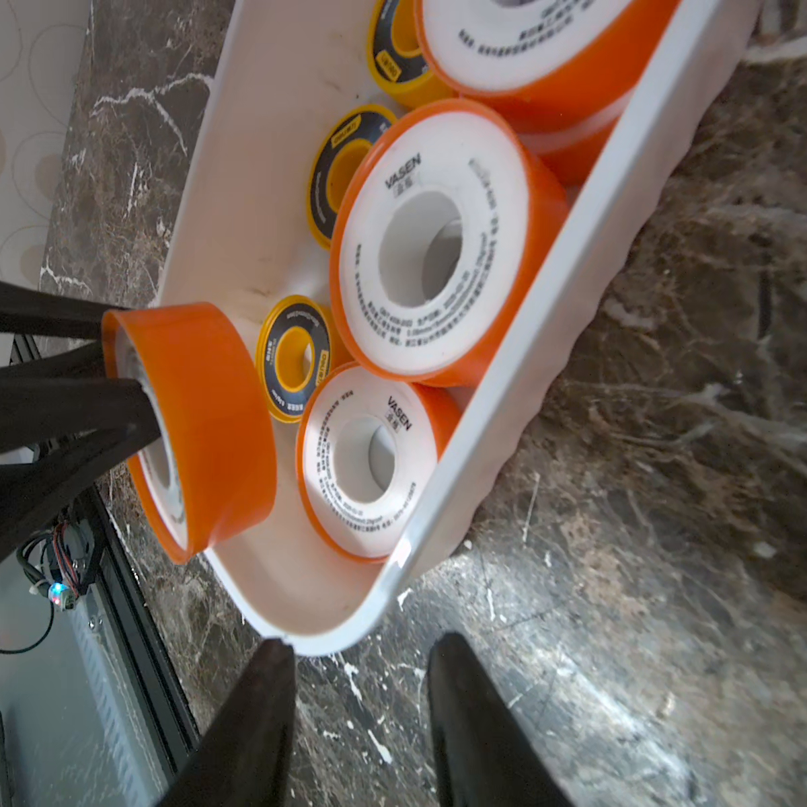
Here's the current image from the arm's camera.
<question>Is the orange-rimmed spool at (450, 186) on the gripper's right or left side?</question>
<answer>Right.</answer>
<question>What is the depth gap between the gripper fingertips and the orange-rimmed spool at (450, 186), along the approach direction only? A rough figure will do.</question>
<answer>7 centimeters.</answer>
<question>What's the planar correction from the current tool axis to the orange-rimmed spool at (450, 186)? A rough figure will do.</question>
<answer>Right by 2 centimeters / up by 8 centimeters.</answer>
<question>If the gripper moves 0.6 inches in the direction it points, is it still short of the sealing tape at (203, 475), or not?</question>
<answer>Yes.</answer>
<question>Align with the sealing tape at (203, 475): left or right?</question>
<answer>Left.</answer>
